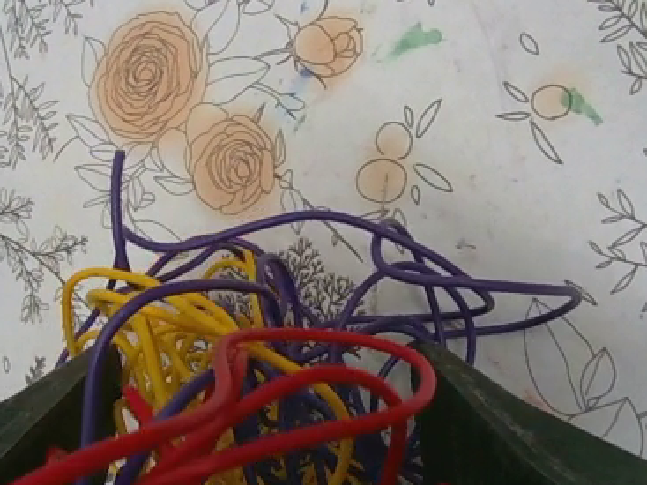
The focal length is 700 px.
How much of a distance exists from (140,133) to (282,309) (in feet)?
0.240

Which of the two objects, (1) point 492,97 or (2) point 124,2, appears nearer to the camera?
(1) point 492,97

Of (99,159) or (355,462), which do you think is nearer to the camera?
(355,462)

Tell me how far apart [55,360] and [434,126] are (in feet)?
0.430

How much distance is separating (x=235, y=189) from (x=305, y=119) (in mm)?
27

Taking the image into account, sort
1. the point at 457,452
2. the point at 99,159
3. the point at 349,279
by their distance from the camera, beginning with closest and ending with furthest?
the point at 457,452, the point at 349,279, the point at 99,159

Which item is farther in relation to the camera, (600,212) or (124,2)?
(124,2)

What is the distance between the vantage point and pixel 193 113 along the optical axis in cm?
19.5

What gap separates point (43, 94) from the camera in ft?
0.714

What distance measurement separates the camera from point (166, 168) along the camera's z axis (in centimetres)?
19.6

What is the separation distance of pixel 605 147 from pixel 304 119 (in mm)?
72

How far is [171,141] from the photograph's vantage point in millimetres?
197

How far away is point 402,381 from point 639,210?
0.063 meters

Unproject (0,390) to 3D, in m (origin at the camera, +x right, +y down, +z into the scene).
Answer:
(-0.104, 0.047, 0.213)

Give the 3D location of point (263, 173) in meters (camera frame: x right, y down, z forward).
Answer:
(-0.016, -0.018, 0.185)

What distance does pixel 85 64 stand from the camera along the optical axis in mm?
212

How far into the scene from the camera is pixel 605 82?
0.155 metres

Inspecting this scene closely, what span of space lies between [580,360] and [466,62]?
0.238 feet

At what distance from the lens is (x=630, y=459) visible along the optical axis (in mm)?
88

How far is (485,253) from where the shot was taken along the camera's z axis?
0.161 metres

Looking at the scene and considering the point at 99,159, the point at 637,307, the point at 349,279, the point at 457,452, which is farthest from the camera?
the point at 99,159

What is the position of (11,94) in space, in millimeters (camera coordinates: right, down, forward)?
(-103, -49, 223)

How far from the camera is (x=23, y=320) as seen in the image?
21.2 centimetres
